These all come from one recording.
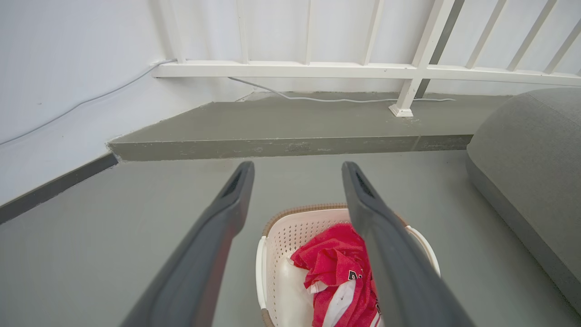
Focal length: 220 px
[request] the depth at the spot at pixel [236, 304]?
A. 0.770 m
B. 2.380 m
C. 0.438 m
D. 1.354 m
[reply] C. 0.438 m
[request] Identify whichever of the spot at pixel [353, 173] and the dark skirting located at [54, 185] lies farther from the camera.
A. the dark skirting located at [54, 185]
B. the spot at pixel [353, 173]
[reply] A. the dark skirting located at [54, 185]
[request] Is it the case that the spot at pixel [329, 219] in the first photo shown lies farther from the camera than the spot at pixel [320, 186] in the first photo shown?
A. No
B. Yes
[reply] A. No
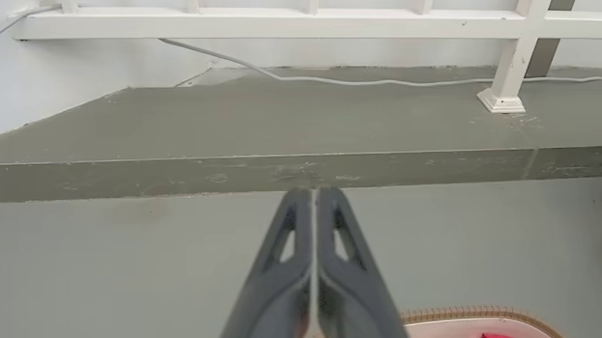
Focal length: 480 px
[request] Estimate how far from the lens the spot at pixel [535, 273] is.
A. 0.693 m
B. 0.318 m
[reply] A. 0.693 m
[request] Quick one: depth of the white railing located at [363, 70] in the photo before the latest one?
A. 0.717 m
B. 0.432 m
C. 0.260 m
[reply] A. 0.717 m
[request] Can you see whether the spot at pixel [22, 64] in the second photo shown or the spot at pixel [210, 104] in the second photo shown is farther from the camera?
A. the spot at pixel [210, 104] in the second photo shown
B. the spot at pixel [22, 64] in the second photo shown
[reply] A. the spot at pixel [210, 104] in the second photo shown
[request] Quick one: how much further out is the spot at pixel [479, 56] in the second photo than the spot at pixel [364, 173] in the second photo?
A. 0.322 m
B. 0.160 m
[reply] A. 0.322 m
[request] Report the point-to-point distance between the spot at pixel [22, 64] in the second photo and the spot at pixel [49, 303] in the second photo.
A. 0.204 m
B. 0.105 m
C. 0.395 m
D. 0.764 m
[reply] C. 0.395 m
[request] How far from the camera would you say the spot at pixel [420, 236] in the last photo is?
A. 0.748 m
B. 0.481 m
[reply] A. 0.748 m
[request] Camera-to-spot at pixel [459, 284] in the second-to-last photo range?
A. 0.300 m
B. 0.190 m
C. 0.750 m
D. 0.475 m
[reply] D. 0.475 m
